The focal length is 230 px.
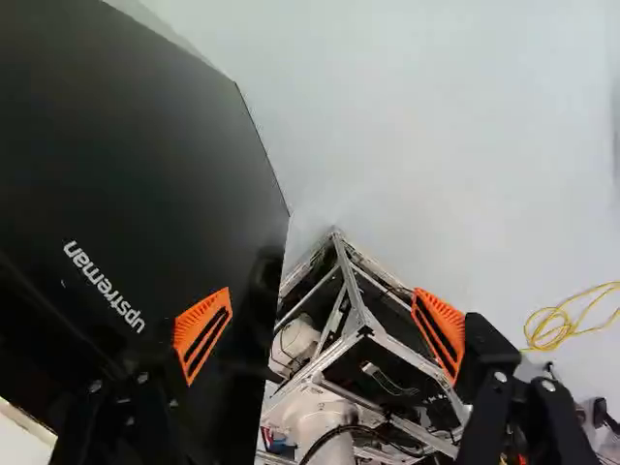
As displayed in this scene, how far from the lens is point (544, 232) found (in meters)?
1.00

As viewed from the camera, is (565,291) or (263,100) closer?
(263,100)

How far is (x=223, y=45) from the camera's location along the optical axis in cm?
66.2

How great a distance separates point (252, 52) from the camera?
2.212 ft

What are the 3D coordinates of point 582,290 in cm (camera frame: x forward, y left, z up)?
(115.6, -136.2, -25.0)

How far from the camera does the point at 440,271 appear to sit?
41.75 inches

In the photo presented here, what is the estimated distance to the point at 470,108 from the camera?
2.544ft

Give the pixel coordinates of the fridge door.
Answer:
(126,145)

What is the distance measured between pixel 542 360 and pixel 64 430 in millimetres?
2019

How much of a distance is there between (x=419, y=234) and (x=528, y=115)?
1.799 ft

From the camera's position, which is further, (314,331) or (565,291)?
(565,291)

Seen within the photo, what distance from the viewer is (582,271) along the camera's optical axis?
3.640ft

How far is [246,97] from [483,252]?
1128 millimetres

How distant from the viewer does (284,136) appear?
77.8 centimetres

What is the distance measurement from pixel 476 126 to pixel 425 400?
2.890ft

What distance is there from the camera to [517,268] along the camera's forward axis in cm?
107.8

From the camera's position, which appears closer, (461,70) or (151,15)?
(151,15)

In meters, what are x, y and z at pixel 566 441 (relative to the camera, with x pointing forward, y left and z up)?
(0.077, -0.088, -0.071)
